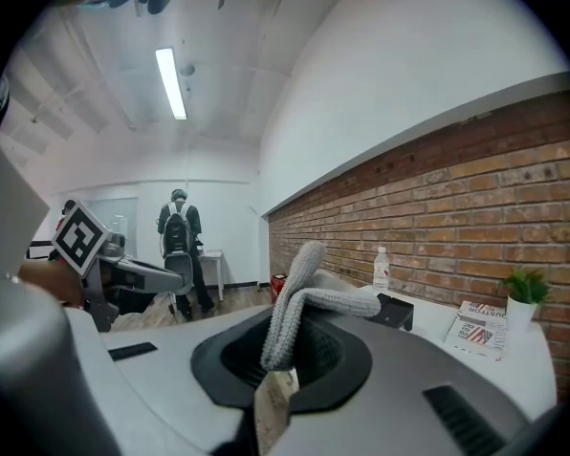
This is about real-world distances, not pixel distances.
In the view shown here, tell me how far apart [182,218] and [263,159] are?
1843 mm

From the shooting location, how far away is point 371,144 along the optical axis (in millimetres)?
553

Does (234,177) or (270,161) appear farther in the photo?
(234,177)

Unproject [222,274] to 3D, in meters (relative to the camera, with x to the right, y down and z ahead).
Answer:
(-1.216, 0.903, 2.593)

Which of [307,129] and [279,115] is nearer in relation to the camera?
[307,129]

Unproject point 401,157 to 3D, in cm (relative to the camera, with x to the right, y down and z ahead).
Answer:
(55.0, -34.2, 54.1)

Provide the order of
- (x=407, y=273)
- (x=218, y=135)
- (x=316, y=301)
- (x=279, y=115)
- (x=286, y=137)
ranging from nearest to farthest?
(x=316, y=301) < (x=407, y=273) < (x=286, y=137) < (x=279, y=115) < (x=218, y=135)

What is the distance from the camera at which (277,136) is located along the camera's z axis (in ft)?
6.006

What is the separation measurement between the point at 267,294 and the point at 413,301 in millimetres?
2250

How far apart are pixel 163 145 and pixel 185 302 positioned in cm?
299.5

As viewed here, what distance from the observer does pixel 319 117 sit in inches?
35.61

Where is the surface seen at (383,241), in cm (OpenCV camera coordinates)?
(50.3, 6.5, 65.6)

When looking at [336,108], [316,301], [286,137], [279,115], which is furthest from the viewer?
[279,115]

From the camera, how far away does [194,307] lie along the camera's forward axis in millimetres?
1761

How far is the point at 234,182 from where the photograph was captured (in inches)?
108.45

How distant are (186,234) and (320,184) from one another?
4.959ft

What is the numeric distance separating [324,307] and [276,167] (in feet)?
6.460

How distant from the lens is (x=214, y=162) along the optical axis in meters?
2.621

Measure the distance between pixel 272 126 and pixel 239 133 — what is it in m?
0.983

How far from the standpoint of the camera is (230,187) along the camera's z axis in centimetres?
272.0

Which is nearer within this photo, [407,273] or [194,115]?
[407,273]

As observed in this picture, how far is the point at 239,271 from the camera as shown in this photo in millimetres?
2710

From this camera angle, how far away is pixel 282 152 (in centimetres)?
164.4
